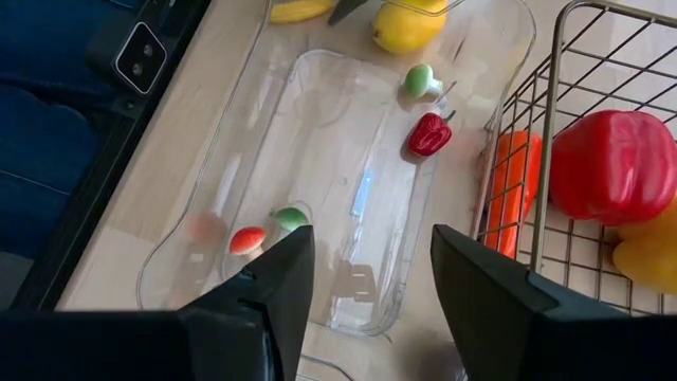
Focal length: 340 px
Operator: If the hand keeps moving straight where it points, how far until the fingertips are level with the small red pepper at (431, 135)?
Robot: About 17.9 cm.
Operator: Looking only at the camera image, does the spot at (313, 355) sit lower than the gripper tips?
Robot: Yes.
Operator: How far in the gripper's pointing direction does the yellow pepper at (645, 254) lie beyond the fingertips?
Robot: Something like 13.2 cm.
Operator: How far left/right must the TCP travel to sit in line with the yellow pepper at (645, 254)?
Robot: I'd say 22.6 cm right.
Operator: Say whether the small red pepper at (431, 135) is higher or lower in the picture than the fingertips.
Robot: In the picture, the small red pepper at (431, 135) appears higher than the fingertips.
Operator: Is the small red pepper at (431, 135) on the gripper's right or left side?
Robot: Should be right.
